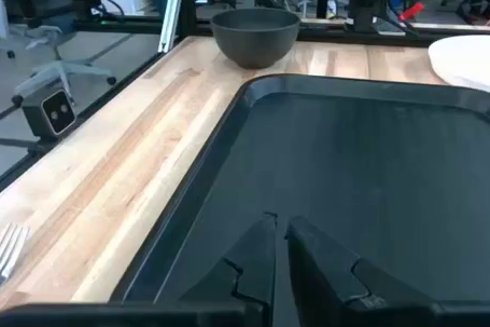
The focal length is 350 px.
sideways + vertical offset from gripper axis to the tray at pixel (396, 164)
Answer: right by 14.0 cm, down by 6.6 cm
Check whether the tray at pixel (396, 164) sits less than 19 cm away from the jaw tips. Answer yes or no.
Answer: no
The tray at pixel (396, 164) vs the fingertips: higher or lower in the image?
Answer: higher
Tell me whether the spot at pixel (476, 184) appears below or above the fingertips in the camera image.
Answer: above
